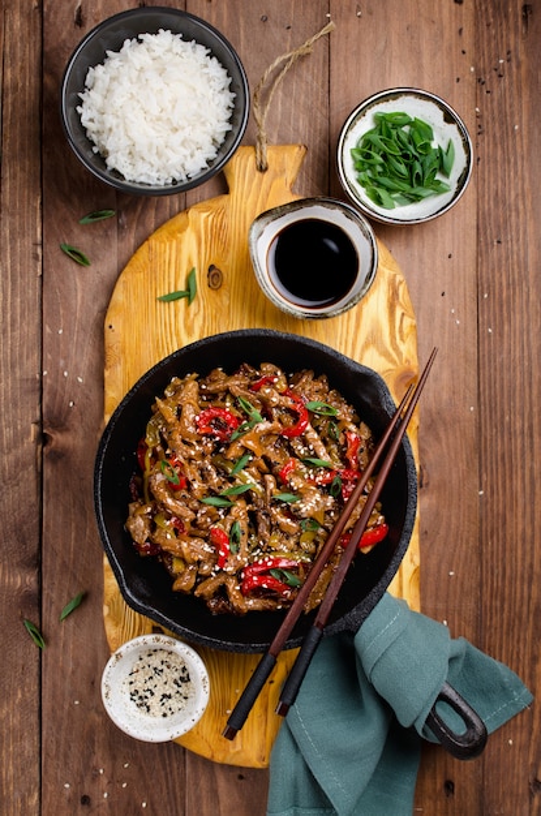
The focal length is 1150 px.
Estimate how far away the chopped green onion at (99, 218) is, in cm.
70.6
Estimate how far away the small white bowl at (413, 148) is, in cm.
70.3
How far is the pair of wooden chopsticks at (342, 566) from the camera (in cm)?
60.1
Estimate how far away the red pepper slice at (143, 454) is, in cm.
65.6
